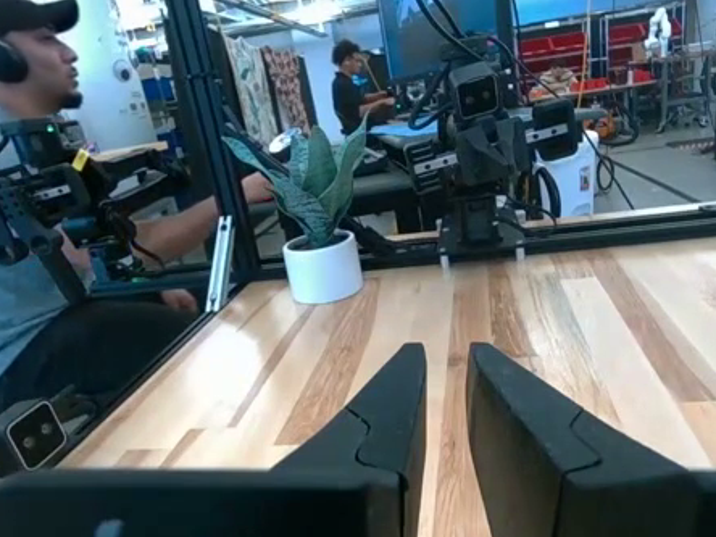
### Next: the point at x=216, y=274 or the point at x=499, y=118, which is closer to the camera?
The point at x=499, y=118

### How far into the scene is the point at x=136, y=395, counting from the camera?
About 542 mm

### is the point at x=607, y=84 behind the point at x=347, y=339 depth-wise
Yes

### Say the depth of the point at x=289, y=333.
About 627 mm

### I'd like the distance from the camera to the point at x=92, y=245.
About 842 mm

### The point at x=347, y=339 to the point at x=92, y=245, how far?
About 489 mm

### I'm wondering how far the point at x=216, y=274 is from the point at x=499, y=118.
About 439 mm

